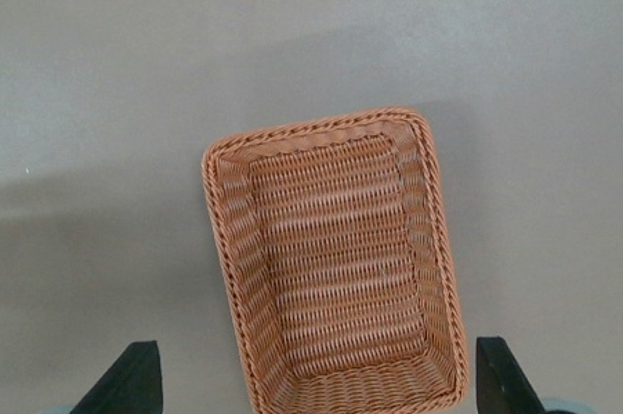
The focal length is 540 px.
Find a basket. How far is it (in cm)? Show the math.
Pixel: (325, 206)
Edge pixels: (228, 291), (449, 252)
Span in the image = sqrt((449 - 228)^2 + (291 - 252)^2) = 224 px
Actual span: about 24.3 cm
Depth = focal length * actual span / span in the image = 540 * 24.3 / 224 = 58.6 cm
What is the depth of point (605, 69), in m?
0.59
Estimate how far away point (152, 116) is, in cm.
61.5
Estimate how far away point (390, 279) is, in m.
0.63
